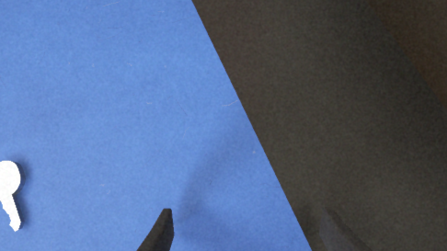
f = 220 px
How far are the fingers' ends from the key in meters?
around 0.143 m
